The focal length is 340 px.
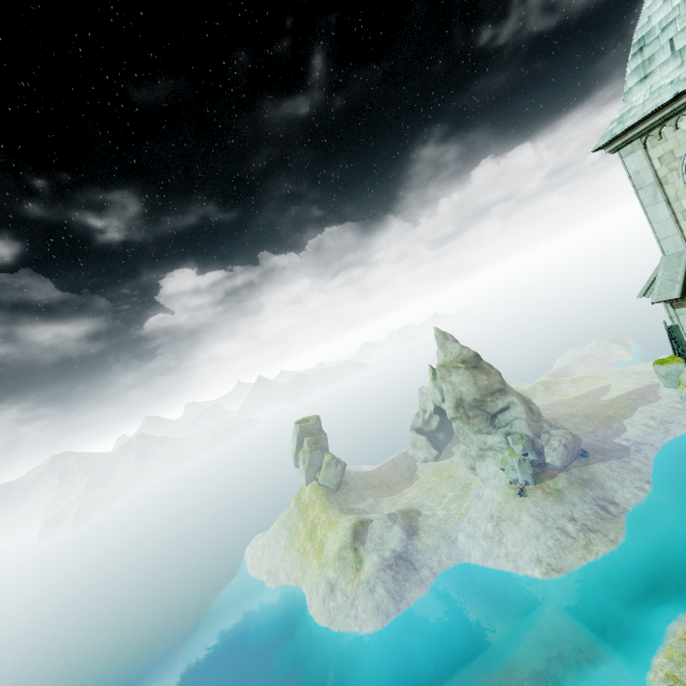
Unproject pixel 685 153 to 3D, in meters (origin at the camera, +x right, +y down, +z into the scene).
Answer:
(11.34, -6.27, 11.36)

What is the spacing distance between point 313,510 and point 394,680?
1319 inches

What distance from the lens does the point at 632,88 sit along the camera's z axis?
12.4m

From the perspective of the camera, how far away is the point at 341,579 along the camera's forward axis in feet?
186

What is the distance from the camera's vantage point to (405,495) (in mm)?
76125

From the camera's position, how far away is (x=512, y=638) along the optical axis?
140ft

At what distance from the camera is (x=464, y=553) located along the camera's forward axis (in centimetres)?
5484

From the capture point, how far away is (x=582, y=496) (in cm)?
5166

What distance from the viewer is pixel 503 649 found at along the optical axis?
139ft

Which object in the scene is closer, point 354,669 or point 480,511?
point 354,669

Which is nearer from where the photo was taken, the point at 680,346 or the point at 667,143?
the point at 667,143

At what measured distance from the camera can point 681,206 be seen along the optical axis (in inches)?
476

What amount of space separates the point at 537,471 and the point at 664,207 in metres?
55.0

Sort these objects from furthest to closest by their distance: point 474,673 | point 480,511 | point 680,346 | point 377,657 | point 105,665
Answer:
point 105,665
point 480,511
point 377,657
point 474,673
point 680,346

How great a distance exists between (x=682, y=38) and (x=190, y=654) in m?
98.8

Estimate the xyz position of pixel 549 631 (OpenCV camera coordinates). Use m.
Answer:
(25.15, 35.21, 41.81)

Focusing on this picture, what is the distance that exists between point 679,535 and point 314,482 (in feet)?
202

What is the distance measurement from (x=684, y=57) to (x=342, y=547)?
68098 mm

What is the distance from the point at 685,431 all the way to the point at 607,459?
16.5 m

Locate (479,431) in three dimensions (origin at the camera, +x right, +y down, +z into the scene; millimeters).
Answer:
(25923, 16774, 65062)

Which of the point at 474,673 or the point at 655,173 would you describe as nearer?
the point at 655,173

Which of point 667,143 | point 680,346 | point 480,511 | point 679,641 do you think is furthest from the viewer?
point 480,511

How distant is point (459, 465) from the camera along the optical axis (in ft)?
252
